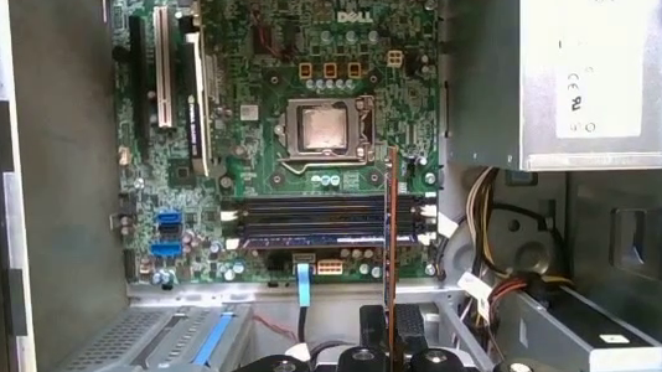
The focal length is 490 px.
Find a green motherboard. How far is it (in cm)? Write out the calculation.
Location: (315, 76)
Edge pixels: (117, 118), (438, 111)
Size in pixels = √((438 − 117)² + (118 − 111)²) = 321 px
Actual size ≈ 24.4 cm
Depth = focal length × actual size / size in pixels = 490 × 24.4 / 321 = 37.2 cm
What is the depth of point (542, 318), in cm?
30.7
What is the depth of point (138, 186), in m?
0.373
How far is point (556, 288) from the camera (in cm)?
35.5
